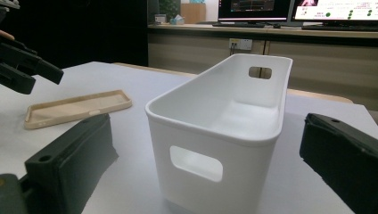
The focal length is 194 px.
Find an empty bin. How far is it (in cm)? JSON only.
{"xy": [223, 116], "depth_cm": 32.9}
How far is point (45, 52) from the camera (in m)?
1.32
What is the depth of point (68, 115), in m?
0.32
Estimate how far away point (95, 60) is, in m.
1.66
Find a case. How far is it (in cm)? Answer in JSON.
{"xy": [76, 107], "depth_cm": 36.9}
